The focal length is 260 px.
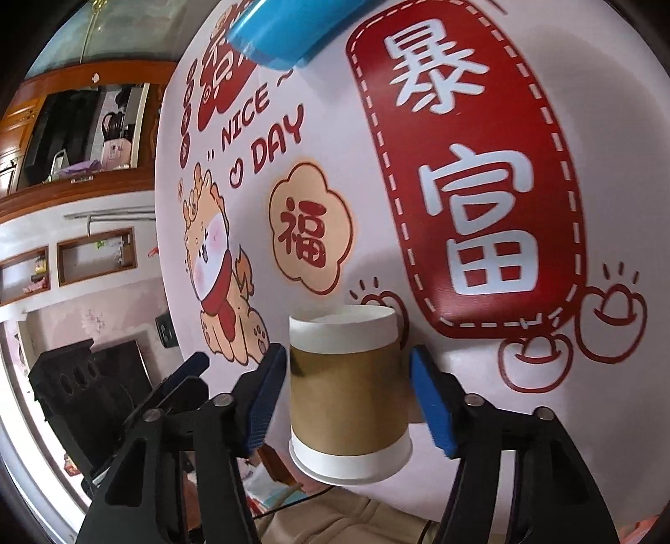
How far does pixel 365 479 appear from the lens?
3.95 inches

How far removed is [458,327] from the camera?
0.396 ft

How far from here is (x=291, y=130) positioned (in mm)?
164

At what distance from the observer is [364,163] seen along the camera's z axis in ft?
0.44

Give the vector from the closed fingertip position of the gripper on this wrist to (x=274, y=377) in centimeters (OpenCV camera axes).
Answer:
(-3.2, 0.2, -2.6)

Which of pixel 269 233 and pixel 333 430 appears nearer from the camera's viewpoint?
pixel 333 430

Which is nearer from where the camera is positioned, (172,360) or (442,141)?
(442,141)

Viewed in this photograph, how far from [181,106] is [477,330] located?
1.940 ft

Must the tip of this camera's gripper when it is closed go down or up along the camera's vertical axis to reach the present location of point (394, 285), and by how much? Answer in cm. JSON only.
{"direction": "up", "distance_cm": 3.8}

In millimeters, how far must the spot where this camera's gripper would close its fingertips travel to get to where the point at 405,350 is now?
36

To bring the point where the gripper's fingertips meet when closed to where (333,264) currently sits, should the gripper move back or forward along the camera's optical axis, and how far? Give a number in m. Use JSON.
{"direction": "forward", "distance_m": 0.035}

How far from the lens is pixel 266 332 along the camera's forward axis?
234 mm

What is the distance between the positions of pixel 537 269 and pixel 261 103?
243 mm

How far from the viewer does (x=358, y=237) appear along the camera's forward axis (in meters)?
0.15

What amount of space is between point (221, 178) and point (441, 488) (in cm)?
36.2

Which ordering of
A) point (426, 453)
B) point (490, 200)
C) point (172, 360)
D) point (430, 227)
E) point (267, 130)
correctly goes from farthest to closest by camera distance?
point (172, 360) > point (267, 130) > point (426, 453) > point (430, 227) > point (490, 200)

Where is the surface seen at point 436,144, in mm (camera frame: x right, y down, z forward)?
(44, -71, 107)

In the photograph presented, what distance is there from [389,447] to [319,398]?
0.04 meters

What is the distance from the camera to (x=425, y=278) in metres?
0.13

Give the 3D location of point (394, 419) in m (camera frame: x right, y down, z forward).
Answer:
(0.024, 0.065, 0.114)

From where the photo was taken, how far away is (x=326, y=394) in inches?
4.23

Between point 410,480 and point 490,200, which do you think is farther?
point 410,480

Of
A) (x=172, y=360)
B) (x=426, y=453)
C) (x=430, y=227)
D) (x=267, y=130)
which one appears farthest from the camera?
(x=172, y=360)

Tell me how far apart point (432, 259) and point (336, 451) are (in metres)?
0.10

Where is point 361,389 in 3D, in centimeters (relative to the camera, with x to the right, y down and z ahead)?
(0.7, 4.5, 10.7)

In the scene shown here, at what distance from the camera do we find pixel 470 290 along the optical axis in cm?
11.4

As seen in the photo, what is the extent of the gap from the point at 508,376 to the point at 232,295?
0.27 meters
